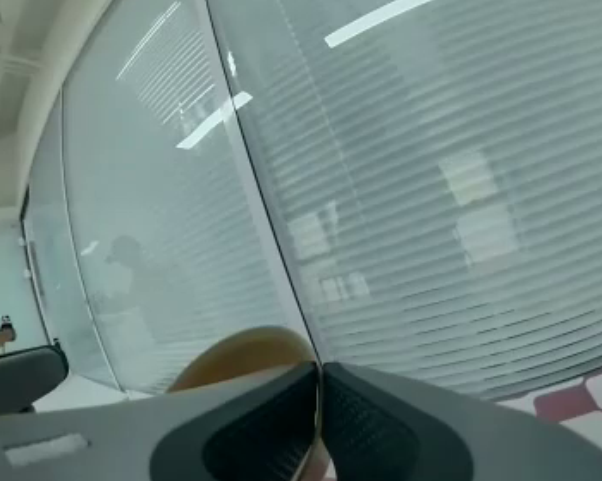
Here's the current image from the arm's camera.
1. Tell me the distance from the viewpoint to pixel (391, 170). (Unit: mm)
It's about 365 mm away.
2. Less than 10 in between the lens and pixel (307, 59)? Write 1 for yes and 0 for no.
0
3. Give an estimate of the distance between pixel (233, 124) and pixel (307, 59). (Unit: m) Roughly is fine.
About 0.18 m apart.
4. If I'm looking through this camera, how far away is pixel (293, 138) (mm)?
It's roughly 434 mm from the lens.
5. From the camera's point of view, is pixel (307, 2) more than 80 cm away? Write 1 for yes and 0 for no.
0
